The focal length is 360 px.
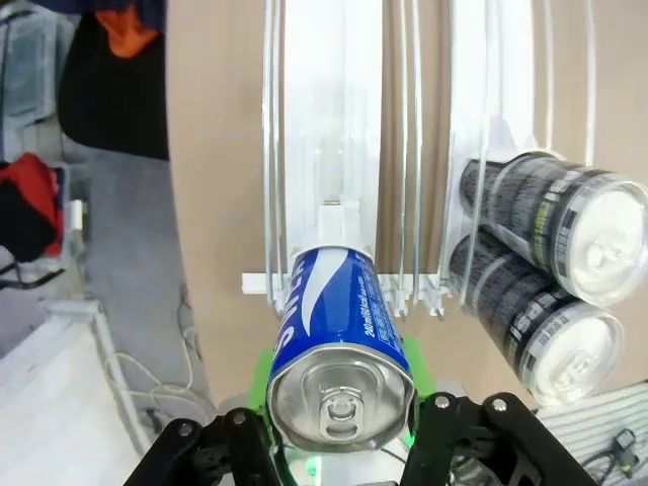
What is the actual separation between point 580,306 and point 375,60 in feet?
0.637

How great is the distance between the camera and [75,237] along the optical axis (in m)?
1.107

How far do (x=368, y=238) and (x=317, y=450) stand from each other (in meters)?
0.167

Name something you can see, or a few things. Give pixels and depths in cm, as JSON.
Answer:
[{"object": "blue can", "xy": [334, 313], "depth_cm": 13.3}]

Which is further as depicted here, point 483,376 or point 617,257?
point 483,376

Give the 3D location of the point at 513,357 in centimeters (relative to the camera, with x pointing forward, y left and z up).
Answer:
(15.8, -8.8, -4.6)

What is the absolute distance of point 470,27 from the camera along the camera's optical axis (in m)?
0.209

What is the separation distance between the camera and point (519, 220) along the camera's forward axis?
0.517ft

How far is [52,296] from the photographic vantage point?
1.300 meters

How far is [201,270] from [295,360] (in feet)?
0.626

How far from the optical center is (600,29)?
0.203m

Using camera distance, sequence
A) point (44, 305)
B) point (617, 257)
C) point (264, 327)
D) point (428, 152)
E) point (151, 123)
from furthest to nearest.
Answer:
point (44, 305), point (151, 123), point (264, 327), point (428, 152), point (617, 257)

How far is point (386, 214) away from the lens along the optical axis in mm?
262

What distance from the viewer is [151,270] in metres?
1.257

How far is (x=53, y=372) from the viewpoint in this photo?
103.3 cm

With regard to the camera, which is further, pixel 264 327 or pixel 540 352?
pixel 264 327

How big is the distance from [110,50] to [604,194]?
0.908m

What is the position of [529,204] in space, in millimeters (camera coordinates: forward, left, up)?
(150, -91, 27)
